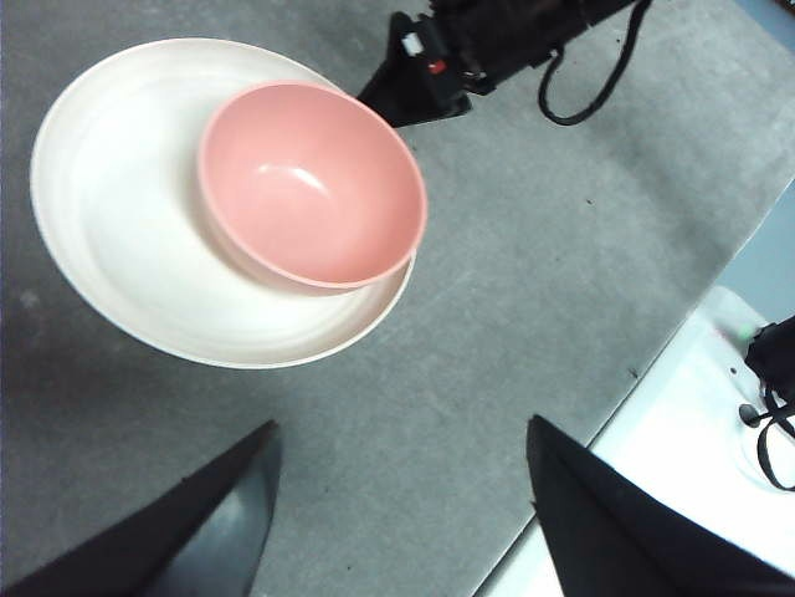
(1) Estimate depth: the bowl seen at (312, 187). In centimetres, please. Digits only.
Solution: 35.6
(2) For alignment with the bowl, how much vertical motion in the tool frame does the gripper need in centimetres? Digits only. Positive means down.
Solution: -1.3
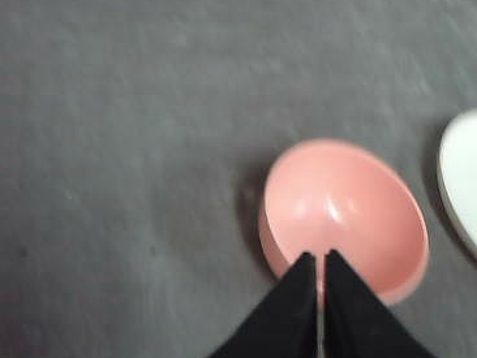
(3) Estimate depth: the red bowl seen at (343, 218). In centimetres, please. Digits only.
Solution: 44.5
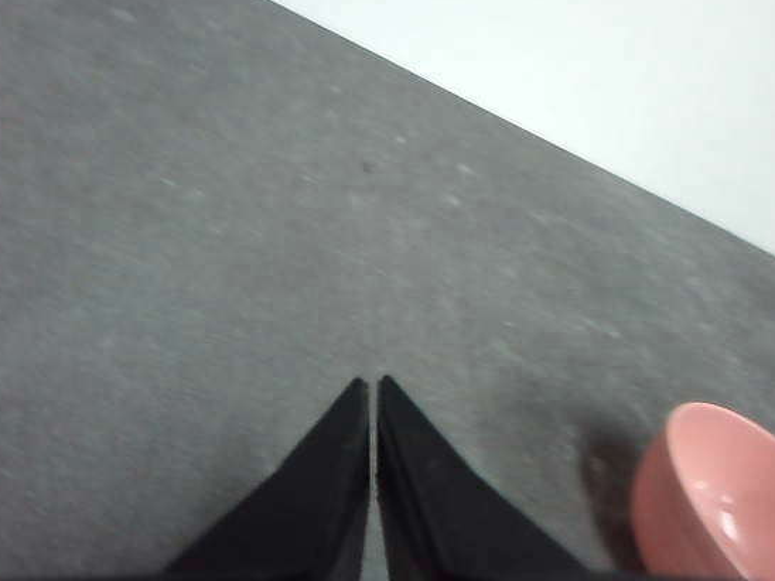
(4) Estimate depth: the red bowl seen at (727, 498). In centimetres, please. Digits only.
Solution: 32.8
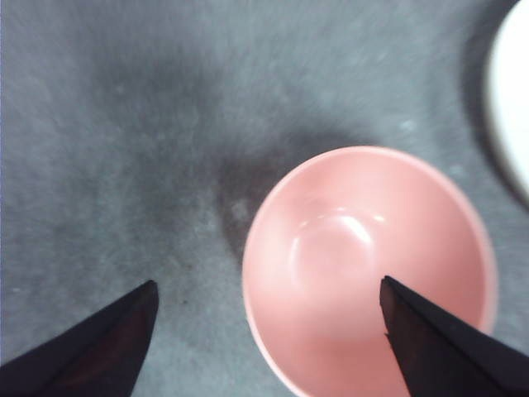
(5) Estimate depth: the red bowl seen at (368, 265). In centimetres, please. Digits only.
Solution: 22.1
